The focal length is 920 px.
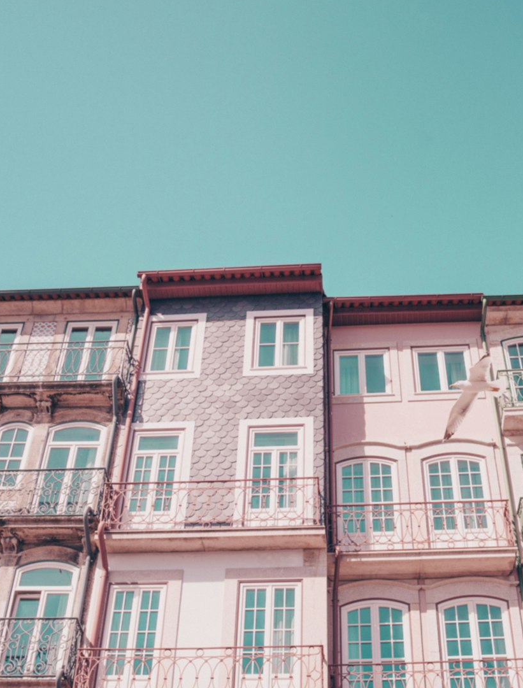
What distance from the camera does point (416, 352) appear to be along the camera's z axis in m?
22.3

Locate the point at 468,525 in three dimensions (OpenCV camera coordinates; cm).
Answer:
(437, 383, 1920)

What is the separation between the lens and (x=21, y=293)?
23.4 metres

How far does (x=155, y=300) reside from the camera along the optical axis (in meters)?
23.1

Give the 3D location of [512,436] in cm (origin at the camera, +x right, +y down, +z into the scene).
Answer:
(559, 205, 2028)

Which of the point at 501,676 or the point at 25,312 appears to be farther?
the point at 25,312

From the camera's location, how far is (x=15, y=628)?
1769 cm

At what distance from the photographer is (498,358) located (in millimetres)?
21538

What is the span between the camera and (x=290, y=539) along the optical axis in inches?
712

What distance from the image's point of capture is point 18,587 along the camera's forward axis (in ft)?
60.8

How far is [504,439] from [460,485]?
146 centimetres

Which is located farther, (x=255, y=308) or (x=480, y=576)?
(x=255, y=308)

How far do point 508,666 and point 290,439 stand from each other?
644cm

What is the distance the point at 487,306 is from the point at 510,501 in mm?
5113

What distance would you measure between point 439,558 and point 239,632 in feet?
13.9

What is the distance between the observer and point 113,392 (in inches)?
813

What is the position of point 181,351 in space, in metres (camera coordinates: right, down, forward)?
(-1.92, 0.19, 22.17)

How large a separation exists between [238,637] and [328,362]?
7356 mm

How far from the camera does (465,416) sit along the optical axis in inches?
824

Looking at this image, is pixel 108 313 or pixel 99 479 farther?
pixel 108 313

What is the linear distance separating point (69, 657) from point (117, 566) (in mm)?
2124
